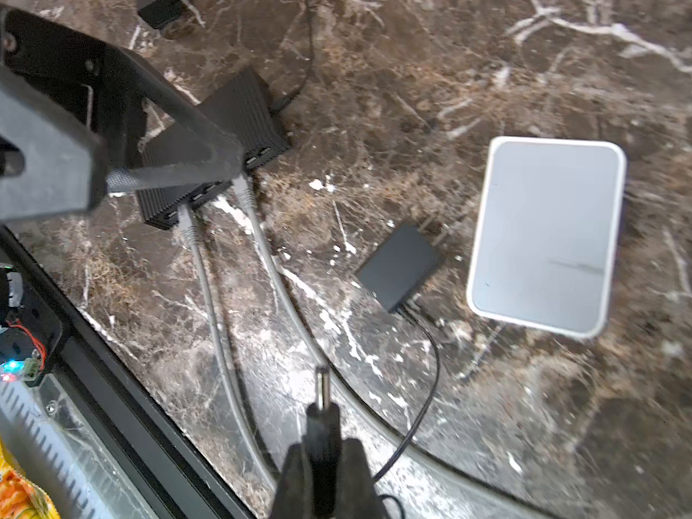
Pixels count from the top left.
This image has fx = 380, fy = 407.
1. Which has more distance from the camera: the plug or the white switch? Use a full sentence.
Between the plug and the white switch, the one that lies farther from the camera is the white switch.
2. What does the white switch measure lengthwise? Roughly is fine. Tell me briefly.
End to end, the white switch spans about 10 centimeters.
